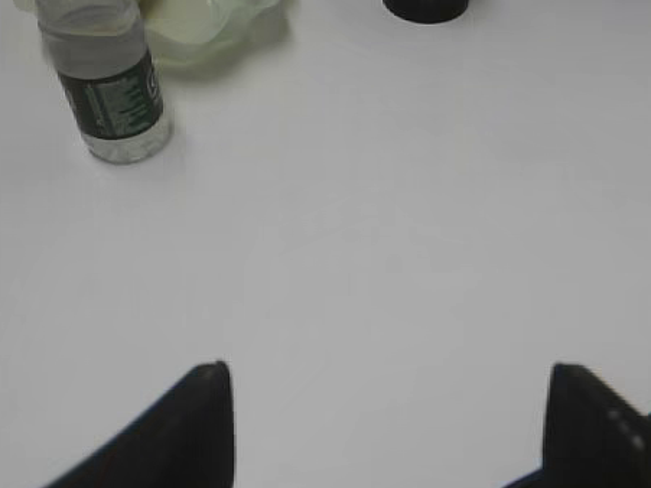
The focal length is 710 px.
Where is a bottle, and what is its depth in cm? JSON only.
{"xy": [90, 19], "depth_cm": 41.8}
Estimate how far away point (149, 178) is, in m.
0.486
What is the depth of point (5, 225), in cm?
45.8
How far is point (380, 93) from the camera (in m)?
0.548
